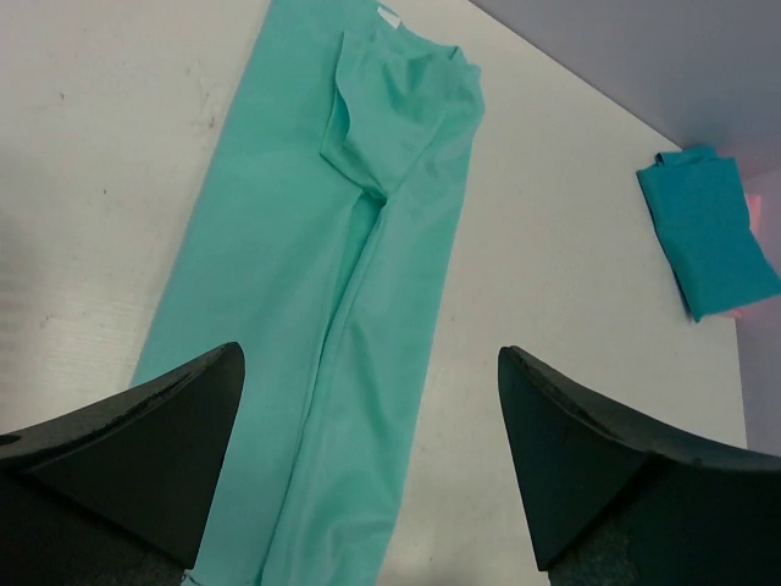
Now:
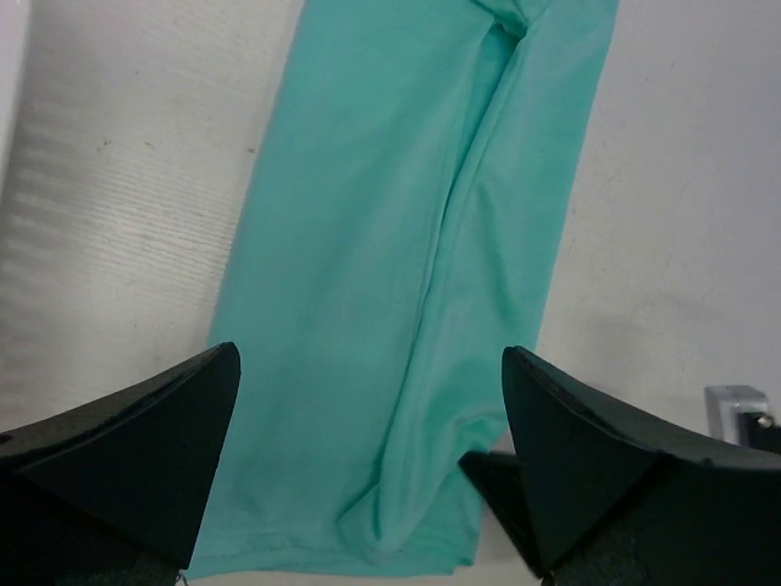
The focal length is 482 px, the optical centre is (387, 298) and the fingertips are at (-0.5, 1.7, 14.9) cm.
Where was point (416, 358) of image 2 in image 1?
[296, 477]
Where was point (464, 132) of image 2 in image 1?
[339, 277]
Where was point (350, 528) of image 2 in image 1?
out of view
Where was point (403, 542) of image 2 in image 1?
out of view
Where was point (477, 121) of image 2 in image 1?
[351, 269]
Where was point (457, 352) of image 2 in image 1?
[338, 468]
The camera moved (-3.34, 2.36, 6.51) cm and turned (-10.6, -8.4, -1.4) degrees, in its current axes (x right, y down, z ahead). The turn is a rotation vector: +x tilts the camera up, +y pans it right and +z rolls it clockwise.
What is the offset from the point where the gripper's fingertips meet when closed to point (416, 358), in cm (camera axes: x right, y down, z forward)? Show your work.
Same point in image 1: (296, 477)
Lens distortion: small
With the camera's turn undone = (296, 477) rotated by (10.6, 8.4, 1.4) degrees = (367, 378)
Shift in x = 367 - 416 = -49 px
Pixels from centre = 367 - 387 = -20 px
Depth = (focal length * move right - pixels from centre * move ahead) / shift = (482 * (-3.34) - (-20) * 6.51) / (-49) = (-1609.88 - (-130.2)) / (-49) = -1479.68 / (-49) = 30.2 cm
Right of the camera = (x - centre x) * depth / focal length = (416 - 387) * 30.2 / 482 = 1.8 cm
Down from the camera = (y - centre y) * depth / focal length = (358 - 298) * 30.2 / 482 = 3.8 cm
Offset = (right, down, depth) - fingertips = (1.8, 3.8, 30.2) - (-0.5, 1.7, 14.9) = (2.3, 2.1, 15.3) cm
Between the fingers? no
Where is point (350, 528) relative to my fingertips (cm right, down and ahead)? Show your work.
Same point in image 1: out of view, so can't triangulate
Depth ≈ 28.4 cm
Right of the camera = (x - centre x) * depth / focal length = (350 - 387) * 28.4 / 482 = -2.2 cm
Down from the camera = (y - centre y) * depth / focal length = (528 - 298) * 28.4 / 482 = 13.6 cm
Offset = (right, down, depth) - fingertips = (-2.2, 13.6, 28.4) - (-0.5, 1.7, 14.9) = (-1.7, 11.9, 13.5) cm
Between the fingers? no
